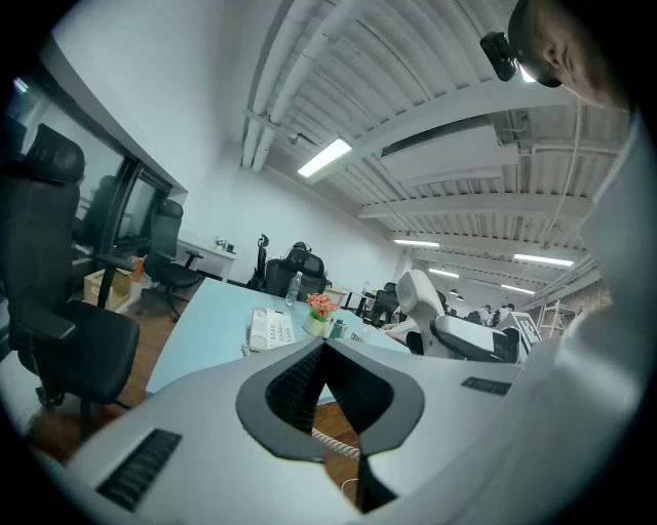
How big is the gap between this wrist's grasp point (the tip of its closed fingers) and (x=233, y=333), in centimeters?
54.0

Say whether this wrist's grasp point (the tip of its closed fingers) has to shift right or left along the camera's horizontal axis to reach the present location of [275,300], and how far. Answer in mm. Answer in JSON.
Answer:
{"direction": "left", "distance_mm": 349}

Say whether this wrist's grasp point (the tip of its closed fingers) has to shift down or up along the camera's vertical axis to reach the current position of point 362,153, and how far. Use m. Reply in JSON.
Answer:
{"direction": "up", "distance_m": 1.633}

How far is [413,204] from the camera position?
308.3 cm

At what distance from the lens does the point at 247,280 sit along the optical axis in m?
3.136

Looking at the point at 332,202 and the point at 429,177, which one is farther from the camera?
the point at 332,202

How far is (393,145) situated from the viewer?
1790mm

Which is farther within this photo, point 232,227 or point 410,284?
point 232,227

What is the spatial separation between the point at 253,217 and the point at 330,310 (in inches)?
118.94

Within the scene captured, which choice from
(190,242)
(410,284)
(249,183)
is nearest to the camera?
(410,284)

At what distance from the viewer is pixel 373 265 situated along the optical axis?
5.029m

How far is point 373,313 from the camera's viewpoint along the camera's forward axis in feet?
9.451

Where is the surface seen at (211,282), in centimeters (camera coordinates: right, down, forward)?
(-68.7, 12.5, 79.9)

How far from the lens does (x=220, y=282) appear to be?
0.855m

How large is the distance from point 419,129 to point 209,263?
396.5 centimetres

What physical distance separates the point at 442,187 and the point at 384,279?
3758mm

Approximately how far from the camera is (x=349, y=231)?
4357mm

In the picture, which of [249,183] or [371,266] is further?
[371,266]

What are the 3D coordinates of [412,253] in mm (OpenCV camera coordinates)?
(3075, -285, 5181)

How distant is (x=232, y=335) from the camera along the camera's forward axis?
46.0 centimetres

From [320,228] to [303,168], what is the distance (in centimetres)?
170.1

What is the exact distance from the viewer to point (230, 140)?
2.320m

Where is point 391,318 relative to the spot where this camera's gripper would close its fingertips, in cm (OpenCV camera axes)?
(122.7, 103.6, 262.8)

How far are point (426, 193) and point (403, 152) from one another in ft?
4.823

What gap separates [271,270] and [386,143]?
6.609 ft

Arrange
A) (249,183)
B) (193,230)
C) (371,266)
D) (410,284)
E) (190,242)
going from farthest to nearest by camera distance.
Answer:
1. (371,266)
2. (249,183)
3. (193,230)
4. (190,242)
5. (410,284)

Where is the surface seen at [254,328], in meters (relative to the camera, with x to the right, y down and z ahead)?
(-0.256, 0.237, 0.491)
